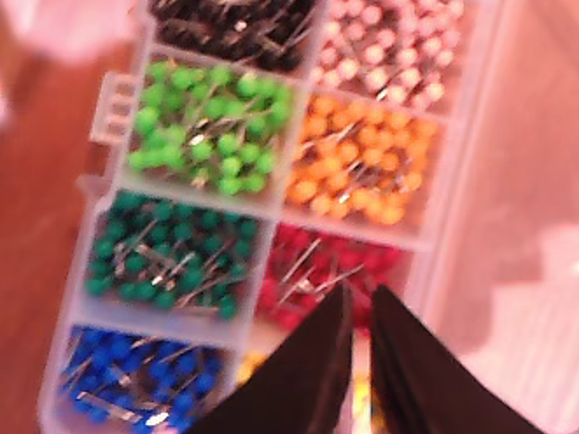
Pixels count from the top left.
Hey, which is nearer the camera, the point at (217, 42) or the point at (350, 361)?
the point at (350, 361)

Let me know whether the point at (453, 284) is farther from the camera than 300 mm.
no

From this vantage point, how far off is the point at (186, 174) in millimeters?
approximately 153 mm

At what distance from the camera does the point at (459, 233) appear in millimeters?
approximately 163 mm

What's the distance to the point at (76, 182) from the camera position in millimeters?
approximately 158 mm

